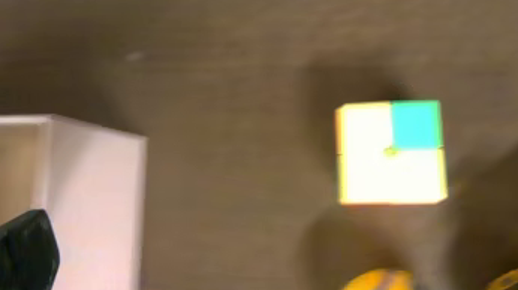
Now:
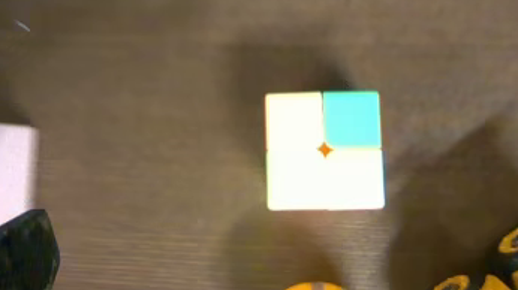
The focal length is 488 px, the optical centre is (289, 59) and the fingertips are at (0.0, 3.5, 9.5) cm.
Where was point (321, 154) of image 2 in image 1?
[388, 155]
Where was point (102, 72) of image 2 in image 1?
[200, 91]
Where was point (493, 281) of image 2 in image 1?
out of view
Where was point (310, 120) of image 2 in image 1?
[381, 126]
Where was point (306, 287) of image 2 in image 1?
[378, 273]
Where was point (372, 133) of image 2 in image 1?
[434, 136]
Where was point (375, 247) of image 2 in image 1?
[440, 239]
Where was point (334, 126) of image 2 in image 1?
[401, 131]
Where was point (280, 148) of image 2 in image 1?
[354, 149]
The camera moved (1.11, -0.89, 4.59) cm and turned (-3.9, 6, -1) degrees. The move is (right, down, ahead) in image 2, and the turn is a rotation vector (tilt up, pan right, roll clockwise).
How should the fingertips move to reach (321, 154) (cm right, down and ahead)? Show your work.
Match in image 1: (388, 155)
Lens distortion: small
With the camera's turn undone = (388, 155) rotated by (3.9, -6, 1) degrees = (334, 121)
Parallax in y = 121 - 154 = -33 px
Pixels from centre = 121 - 59 = 62 px
Depth = (focal length * move down - pixels from centre * move ahead) / parallax = (488 * (-0.89) - 62 * 4.59) / (-33) = (-434.32 - 284.58) / (-33) = -718.9 / (-33) = 21.8 cm
Right of the camera = (x - centre x) * depth / focal length = (321 - 289) * 21.8 / 488 = 1.4 cm
Down from the camera = (y - centre y) * depth / focal length = (154 - 59) * 21.8 / 488 = 4.2 cm
Offset = (right, down, depth) - fingertips = (1.4, 4.2, 21.8) - (0.0, 3.5, 9.5) = (1.4, 0.7, 12.3) cm
Between the fingers? no
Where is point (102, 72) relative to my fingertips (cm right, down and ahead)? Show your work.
Match in image 1: (200, 91)
Lens distortion: small
With the camera's turn undone = (200, 91) rotated by (3.9, -6, 1) degrees = (146, 56)
Parallax in x = 146 - 102 = 44 px
Pixels from centre = 146 - 289 = -143 px
Depth = (focal length * move right - pixels from centre * move ahead) / parallax = (488 * 1.11 - (-143) * 4.59) / 44 = (541.68 - (-656.37)) / 44 = 1198.05 / 44 = 27.2 cm
Right of the camera = (x - centre x) * depth / focal length = (102 - 289) * 27.2 / 488 = -10.4 cm
Down from the camera = (y - centre y) * depth / focal length = (72 - 59) * 27.2 / 488 = 0.7 cm
Offset = (right, down, depth) - fingertips = (-10.4, 0.7, 27.2) - (0.0, 3.5, 9.5) = (-10.4, -2.8, 17.7) cm
Between the fingers? no
